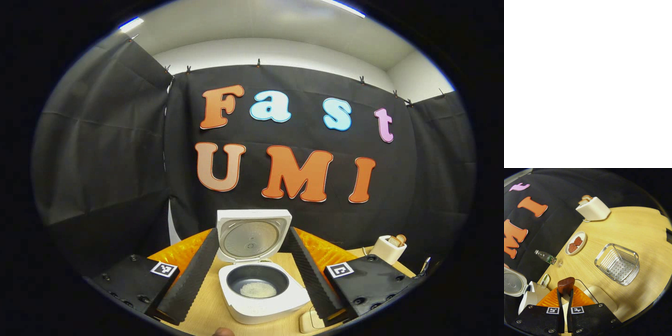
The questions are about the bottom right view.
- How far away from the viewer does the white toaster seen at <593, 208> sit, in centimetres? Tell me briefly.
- Roughly 36.9 cm.
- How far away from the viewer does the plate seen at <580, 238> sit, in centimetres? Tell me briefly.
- Roughly 52.6 cm.
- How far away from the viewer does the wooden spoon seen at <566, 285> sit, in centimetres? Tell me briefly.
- Roughly 9.8 cm.
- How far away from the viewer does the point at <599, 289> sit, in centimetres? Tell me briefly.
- Roughly 22.5 cm.
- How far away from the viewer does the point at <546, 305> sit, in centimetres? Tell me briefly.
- Roughly 5.9 cm.
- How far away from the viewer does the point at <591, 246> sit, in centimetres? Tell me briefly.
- Roughly 40.9 cm.
